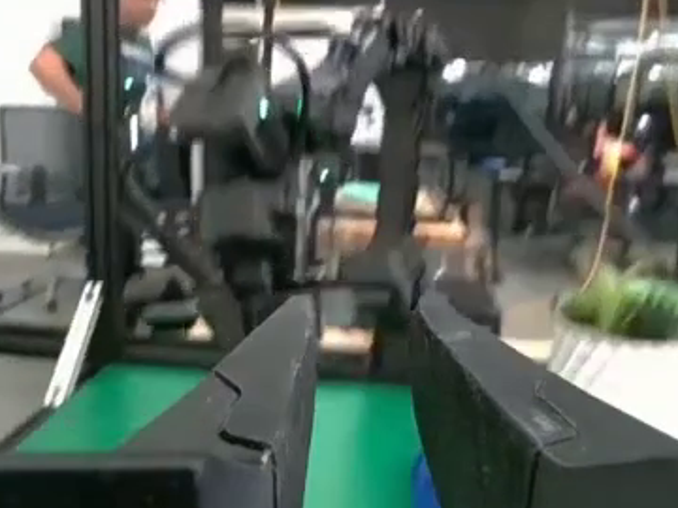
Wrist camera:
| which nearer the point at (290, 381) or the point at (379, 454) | The point at (290, 381). |
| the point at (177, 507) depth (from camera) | 4 centimeters. |
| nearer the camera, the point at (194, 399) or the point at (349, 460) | The point at (194, 399). |
